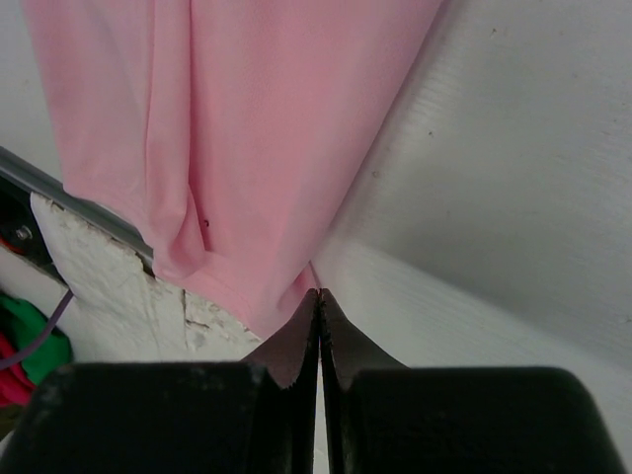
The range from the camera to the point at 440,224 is 0.153 m.
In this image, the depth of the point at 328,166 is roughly 0.144 m.
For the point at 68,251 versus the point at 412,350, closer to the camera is the point at 412,350.
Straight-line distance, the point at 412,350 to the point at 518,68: 0.131 m.
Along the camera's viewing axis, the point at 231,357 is 0.271 m out.
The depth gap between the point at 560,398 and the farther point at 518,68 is 0.083 m.
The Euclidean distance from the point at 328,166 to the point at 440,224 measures 0.050 m.
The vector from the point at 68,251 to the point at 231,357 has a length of 0.168 m.
